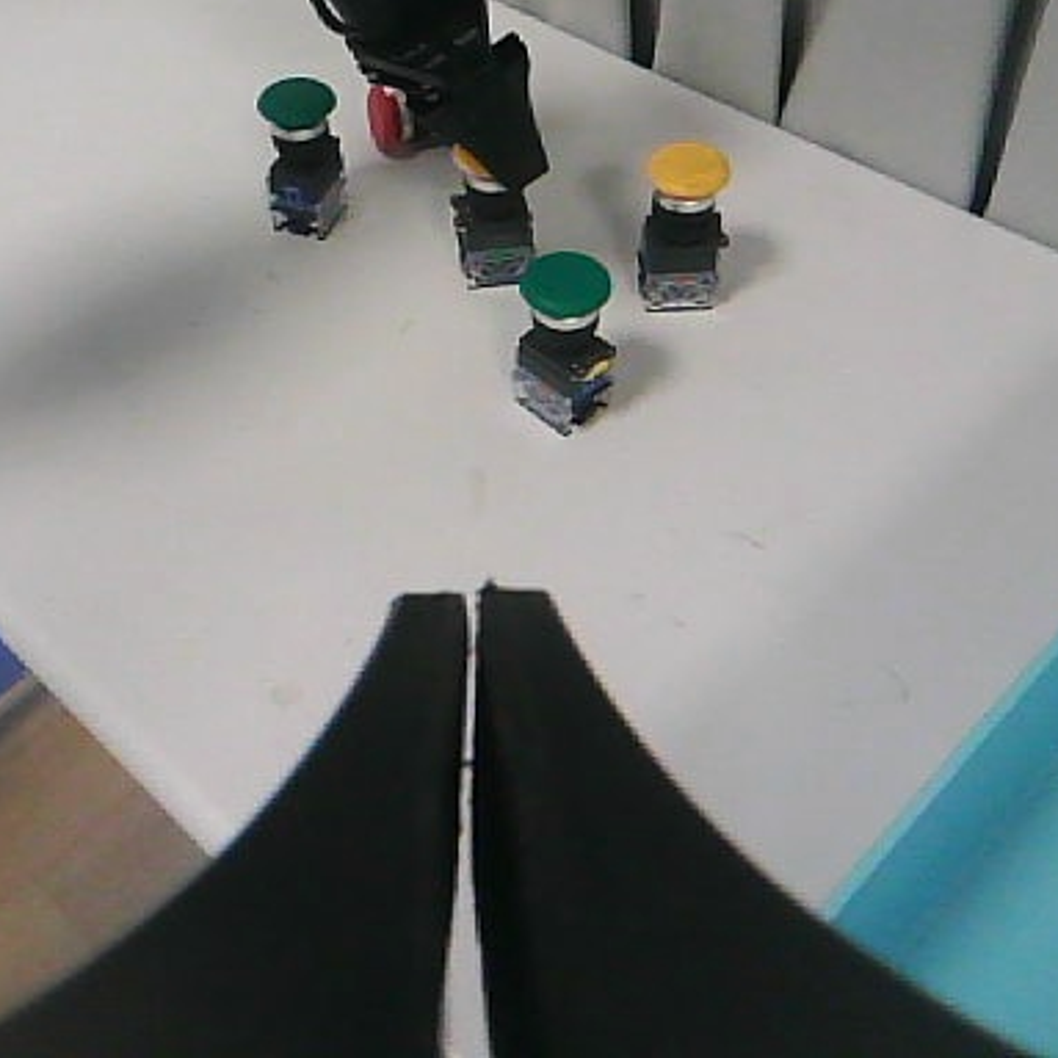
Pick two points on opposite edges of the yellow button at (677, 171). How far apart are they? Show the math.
True span ≈ 3.6 cm
Opposite edges: (647, 171), (727, 171)
Apparent span = 727 - 647 = 80 px
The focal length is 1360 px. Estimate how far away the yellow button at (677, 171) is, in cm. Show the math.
Depth = focal length · true span / apparent span = 1360 · 3.6 / 80 = 61.2 cm
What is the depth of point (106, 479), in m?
0.597
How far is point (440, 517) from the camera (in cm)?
57.8
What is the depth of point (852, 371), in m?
0.634
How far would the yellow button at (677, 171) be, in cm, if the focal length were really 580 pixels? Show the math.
Depth = focal length · true span / apparent span = 580 · 3.6 / 80 = 26.1 cm
